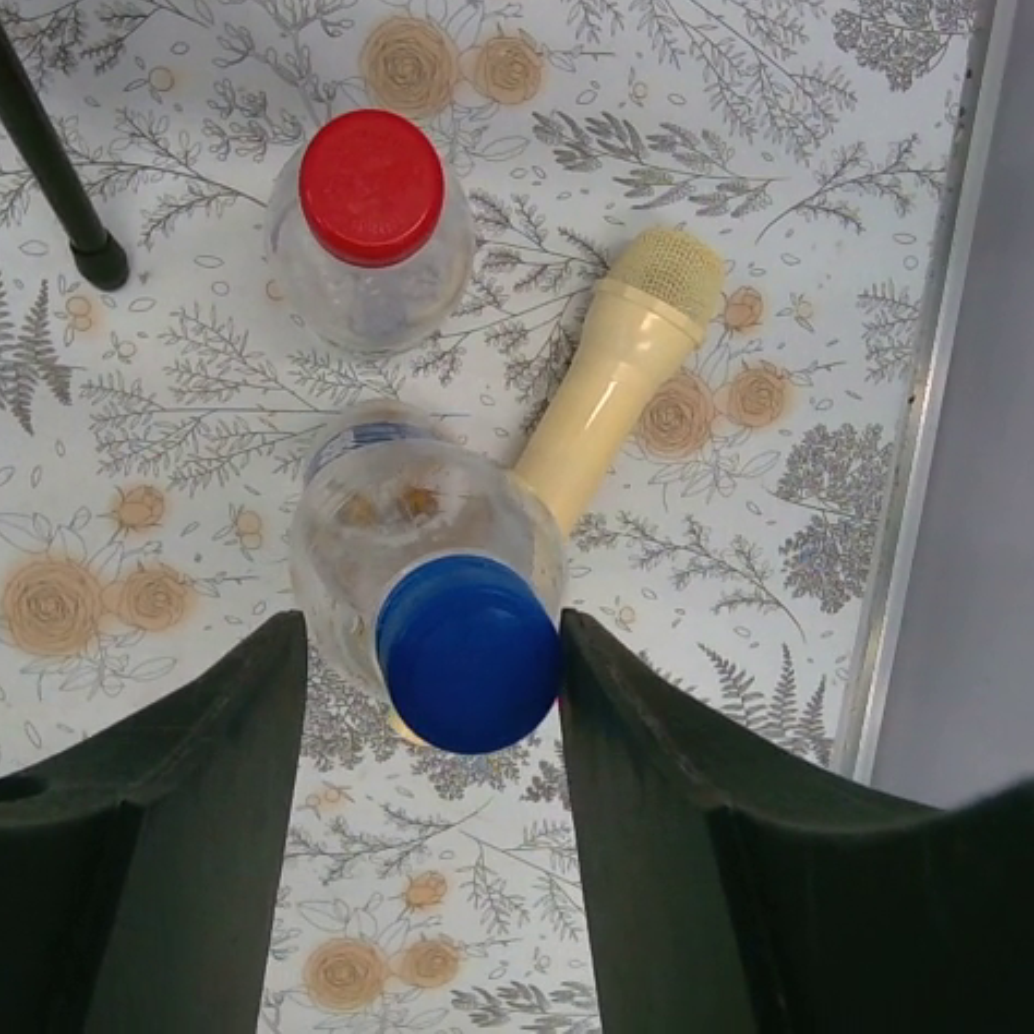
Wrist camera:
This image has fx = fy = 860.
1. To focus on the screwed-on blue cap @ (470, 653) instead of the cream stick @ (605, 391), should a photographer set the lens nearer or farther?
Nearer.
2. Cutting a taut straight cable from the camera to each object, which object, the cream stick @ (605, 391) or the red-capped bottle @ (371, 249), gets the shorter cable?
The red-capped bottle.
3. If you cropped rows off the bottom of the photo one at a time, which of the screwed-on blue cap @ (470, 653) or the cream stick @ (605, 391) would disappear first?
The screwed-on blue cap.
